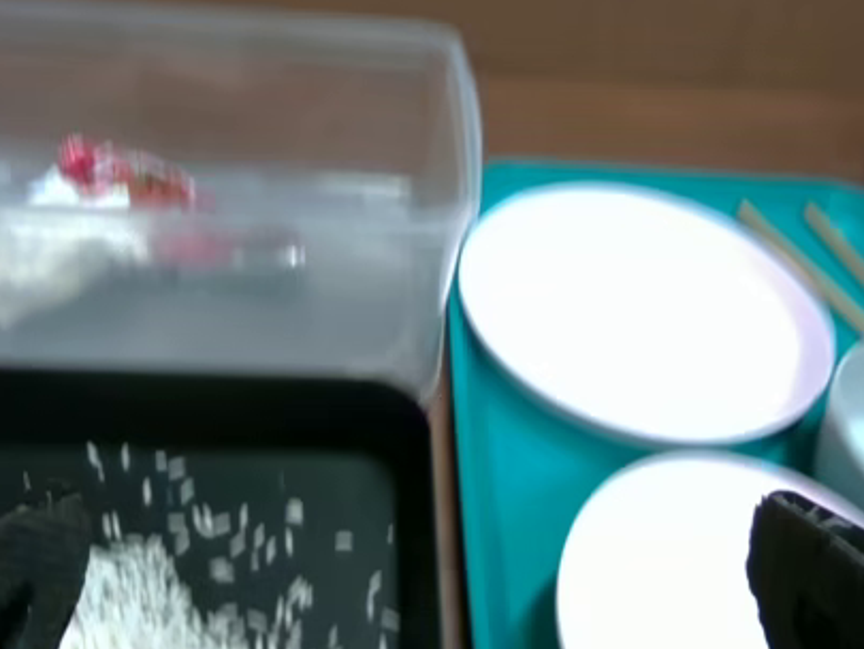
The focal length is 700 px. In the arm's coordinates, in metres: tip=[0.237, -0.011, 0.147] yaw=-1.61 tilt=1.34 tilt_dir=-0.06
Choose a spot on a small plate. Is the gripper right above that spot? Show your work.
Small plate: pixel (656, 325)
Where the gripper would land: below the picture
Error right in the picture: about 0.135 m
Error up in the picture: about 0.209 m
Picture right, in the arm's axes = (cos(yaw), sin(yaw)) = (cos(-1.61), sin(-1.61)) = (-0.039, -0.999)
Picture up, in the arm's axes = (-sin(yaw), cos(yaw)) = (0.999, -0.039)
Move = error right * picture right + error up * picture up = 0.135 * (-0.039, -0.999) + 0.209 * (0.999, -0.039) = (0.204, -0.143) m
Target = tip + move = (0.237, -0.011) + (0.204, -0.143) = (0.441, -0.154) m
Length of the move = sqrt(0.204^2 + (-0.143)^2) = 0.249 m
Lined up (within 0.02 m)? 0.249 >= 0.02, so no
